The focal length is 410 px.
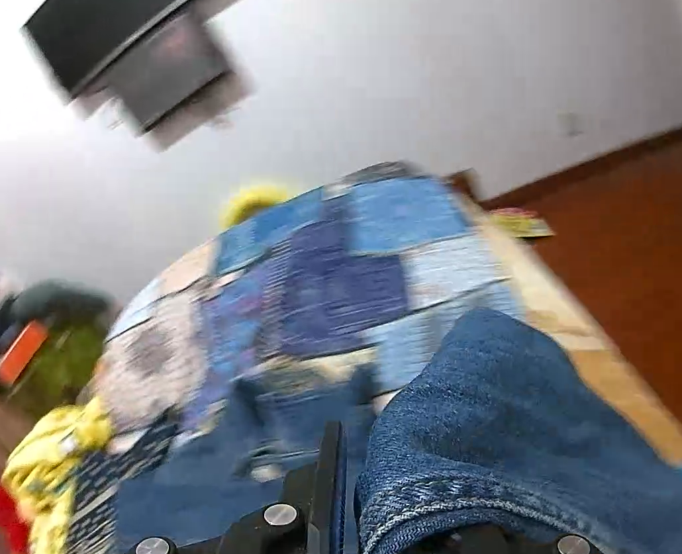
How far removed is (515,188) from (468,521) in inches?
66.73

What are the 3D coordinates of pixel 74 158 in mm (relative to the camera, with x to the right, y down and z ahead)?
(-1090, -527, 1381)

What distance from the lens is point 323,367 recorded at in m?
0.508

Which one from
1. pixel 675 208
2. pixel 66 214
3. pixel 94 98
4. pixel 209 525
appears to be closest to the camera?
pixel 209 525

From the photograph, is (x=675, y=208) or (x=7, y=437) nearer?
(x=675, y=208)

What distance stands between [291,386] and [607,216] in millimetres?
1341

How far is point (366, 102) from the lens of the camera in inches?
54.04

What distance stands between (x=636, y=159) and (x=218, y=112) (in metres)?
1.724

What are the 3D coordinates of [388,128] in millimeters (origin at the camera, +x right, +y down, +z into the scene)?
(168, -550, 1427)

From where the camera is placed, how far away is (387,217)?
71.7 centimetres

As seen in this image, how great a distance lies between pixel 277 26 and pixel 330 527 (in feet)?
4.859

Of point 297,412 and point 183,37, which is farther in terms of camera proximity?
point 183,37

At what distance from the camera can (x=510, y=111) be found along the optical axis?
54.45 inches

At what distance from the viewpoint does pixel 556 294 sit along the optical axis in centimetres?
47.3

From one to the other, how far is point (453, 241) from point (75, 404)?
1683 mm

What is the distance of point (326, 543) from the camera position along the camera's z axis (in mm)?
63

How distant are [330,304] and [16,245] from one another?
1.848m

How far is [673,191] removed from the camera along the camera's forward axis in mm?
1152

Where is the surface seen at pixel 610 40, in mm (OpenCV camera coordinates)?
(1054, -1007, 1178)

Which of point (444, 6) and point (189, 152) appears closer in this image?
point (444, 6)

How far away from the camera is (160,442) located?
569mm

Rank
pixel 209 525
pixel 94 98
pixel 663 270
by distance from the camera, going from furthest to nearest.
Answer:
pixel 94 98 → pixel 663 270 → pixel 209 525

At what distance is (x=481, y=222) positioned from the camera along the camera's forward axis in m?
0.672
